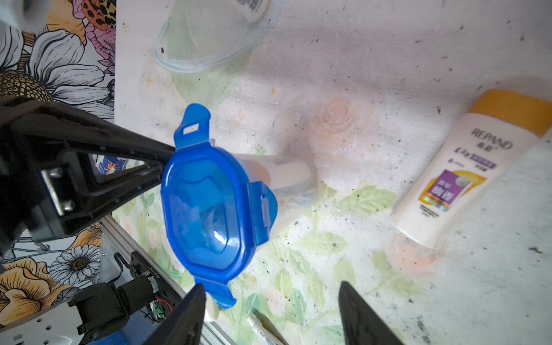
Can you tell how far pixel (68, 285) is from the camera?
592 millimeters
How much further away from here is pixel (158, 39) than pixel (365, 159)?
155 millimeters
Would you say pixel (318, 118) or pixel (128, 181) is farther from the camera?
Pixel (318, 118)
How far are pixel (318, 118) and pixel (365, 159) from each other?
67 millimeters
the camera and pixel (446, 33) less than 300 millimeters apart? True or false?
True
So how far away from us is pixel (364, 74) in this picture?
195 millimeters
